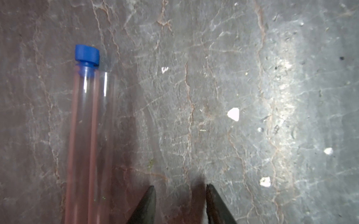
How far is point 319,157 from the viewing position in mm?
91

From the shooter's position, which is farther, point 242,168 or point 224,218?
point 242,168

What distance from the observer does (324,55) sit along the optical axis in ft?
0.30

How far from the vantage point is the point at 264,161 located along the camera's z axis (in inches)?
3.77

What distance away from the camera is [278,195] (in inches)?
3.71

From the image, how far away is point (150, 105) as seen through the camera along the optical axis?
108mm

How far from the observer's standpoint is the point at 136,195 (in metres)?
0.11

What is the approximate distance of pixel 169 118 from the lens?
0.11 metres

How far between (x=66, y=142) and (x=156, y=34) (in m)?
0.11

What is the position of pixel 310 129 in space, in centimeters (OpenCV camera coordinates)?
(8.7, 1.1, 9.2)

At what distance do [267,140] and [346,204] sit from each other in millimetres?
61

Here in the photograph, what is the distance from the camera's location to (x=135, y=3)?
111mm

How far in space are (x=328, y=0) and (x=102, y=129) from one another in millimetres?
182

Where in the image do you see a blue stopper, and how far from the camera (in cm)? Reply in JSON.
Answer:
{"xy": [86, 54], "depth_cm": 9.9}

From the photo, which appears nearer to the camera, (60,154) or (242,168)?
(242,168)

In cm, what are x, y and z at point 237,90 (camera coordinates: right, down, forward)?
(4.1, -1.4, 9.9)

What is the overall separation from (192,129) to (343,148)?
0.10 meters

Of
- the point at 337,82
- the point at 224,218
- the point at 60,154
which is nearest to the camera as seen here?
the point at 224,218
